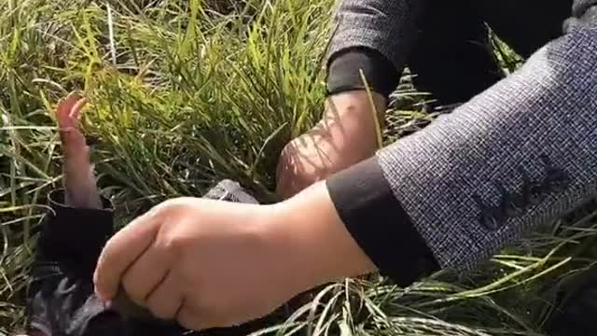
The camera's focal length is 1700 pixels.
Q1. In this picture, how far from the camera is the black sleeve cuff at <381, 223>? Say it as you would aloud.
A1. one hundred twenty-one centimetres

Q2. How far from the camera would you say point <397, 199> is? Say it as you would aloud.
A2. one hundred twenty-one centimetres

Q3. Measure point <397, 199> to point <272, 229>, straight line. Say it as you would aloud.
A3. nine centimetres

Q4. I need to know: is point <272, 229> over 200 centimetres from the camera? Yes or no?
A4. no

Q5. distance from point <171, 239> to the black sleeve cuff at <381, 223>? Say it as you would aloud.
A5. fifteen centimetres

Q6. Where along the depth axis is point <171, 239>, counting from the camera? Say it as you would aloud.
A6. one hundred nineteen centimetres

Q7. Point <374, 241> — depth? Say it as you would aloud.
A7. one hundred twenty-two centimetres

